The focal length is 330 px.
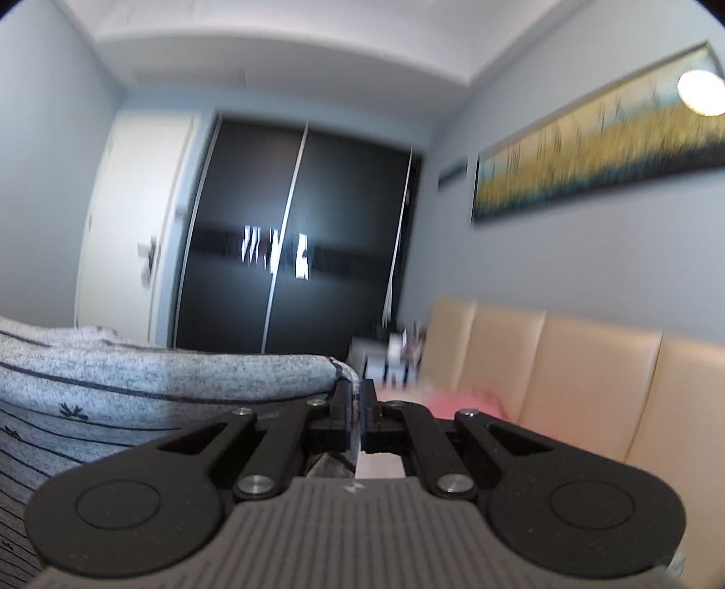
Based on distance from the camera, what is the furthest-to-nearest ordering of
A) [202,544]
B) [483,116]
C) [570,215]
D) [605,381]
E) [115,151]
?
[115,151] > [483,116] > [570,215] > [605,381] > [202,544]

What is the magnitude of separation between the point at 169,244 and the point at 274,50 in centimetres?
160.8

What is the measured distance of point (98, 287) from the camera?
7.155ft

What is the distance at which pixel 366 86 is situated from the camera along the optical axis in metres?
2.109

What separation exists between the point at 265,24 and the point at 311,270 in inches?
72.30

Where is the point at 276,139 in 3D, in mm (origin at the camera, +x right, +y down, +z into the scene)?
(-641, -1338, 2468)

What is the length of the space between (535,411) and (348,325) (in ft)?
5.920

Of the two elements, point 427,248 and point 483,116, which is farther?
point 427,248

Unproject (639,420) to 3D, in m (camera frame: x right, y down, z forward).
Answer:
(0.666, 0.270, 0.563)

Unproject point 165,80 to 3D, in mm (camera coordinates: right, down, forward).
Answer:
(-1559, -1838, 2012)

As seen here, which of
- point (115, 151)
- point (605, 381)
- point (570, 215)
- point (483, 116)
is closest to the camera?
point (605, 381)

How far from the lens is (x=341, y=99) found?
2.318 meters

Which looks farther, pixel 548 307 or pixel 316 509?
pixel 548 307

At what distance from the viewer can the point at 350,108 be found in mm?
2416

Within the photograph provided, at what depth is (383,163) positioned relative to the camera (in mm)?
2646

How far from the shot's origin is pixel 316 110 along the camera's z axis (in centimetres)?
244.6

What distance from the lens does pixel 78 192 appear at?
6.194 feet

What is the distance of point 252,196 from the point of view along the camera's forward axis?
245.1cm

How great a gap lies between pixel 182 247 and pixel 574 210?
2.512m

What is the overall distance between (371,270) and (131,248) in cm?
192.9

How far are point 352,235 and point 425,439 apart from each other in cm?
260.6

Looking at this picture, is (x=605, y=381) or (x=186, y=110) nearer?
(x=605, y=381)

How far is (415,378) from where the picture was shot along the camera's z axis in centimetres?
192.2
